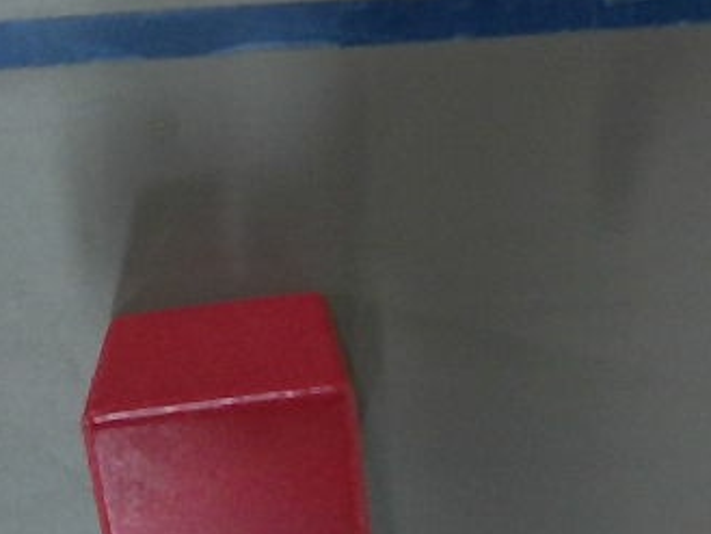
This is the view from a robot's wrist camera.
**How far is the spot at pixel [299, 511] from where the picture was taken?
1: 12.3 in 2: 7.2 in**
2

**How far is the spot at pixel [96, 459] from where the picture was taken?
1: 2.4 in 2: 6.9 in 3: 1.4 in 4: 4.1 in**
2

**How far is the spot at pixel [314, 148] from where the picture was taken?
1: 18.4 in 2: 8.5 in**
2

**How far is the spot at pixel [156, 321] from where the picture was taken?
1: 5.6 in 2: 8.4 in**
2

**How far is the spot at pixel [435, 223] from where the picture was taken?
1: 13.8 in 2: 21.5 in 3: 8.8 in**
3

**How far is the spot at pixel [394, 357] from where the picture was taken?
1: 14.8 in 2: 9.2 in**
2

